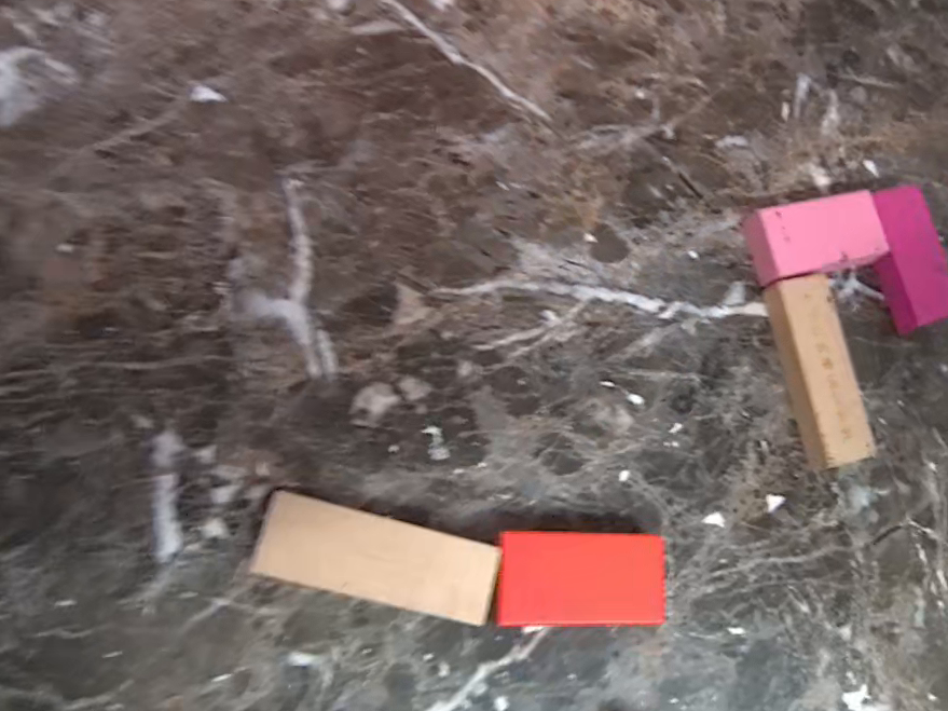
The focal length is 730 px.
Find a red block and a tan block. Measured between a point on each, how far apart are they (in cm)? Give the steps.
Red block: pixel (572, 579), depth ≈ 25.2 cm
Tan block: pixel (328, 548), depth ≈ 23.2 cm
Offset across the image ≈ 7.9 cm
Depth offset = 25.2 - 23.2 = 2.0 cm
Distance = sqrt(offset across the image^2 + depth offset^2) = sqrt(7.9^2 + 2.0^2) = 8.1 cm
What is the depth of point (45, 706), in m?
0.21
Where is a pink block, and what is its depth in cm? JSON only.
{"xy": [824, 233], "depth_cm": 31.5}
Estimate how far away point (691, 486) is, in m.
0.29
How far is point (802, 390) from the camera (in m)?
0.30
